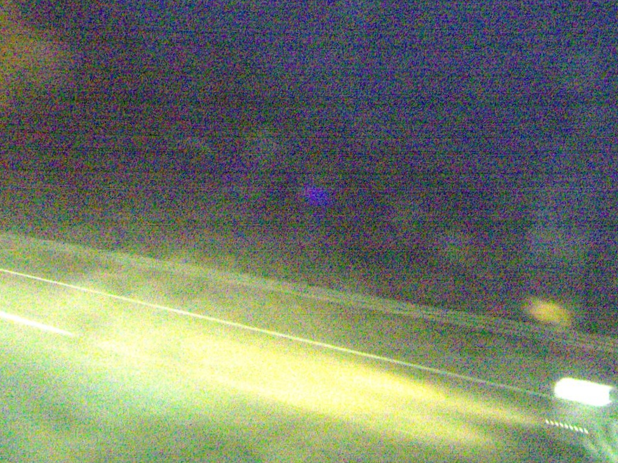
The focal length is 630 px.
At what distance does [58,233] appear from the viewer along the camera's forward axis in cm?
3458

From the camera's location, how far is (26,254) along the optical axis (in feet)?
83.1

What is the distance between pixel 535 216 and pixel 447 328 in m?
3.27

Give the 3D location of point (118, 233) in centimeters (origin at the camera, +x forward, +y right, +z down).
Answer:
(3311, -932, 15)

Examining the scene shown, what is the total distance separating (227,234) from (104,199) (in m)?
32.1

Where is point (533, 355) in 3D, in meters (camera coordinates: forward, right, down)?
(12.37, 4.64, 2.47)

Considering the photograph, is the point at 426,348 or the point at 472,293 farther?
the point at 472,293

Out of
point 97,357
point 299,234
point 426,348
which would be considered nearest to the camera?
point 97,357

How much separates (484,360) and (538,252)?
117 inches

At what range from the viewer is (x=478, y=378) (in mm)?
9555

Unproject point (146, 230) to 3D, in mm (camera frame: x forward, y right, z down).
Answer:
(34157, -8232, -3)

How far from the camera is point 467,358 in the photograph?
13.2 meters

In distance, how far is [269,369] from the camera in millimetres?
8488

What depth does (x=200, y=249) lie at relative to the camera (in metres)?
27.7

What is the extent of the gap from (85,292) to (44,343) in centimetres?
788

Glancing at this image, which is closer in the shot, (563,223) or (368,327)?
(563,223)

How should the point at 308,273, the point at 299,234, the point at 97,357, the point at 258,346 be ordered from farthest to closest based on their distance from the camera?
1. the point at 299,234
2. the point at 308,273
3. the point at 258,346
4. the point at 97,357

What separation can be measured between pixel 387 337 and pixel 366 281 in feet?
23.4

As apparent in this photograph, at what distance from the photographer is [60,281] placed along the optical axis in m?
17.2

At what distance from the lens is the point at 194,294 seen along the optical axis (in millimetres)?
19144

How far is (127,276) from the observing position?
68.2 ft

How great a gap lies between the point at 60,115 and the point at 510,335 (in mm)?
44677

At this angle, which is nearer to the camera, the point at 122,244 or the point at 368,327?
the point at 368,327
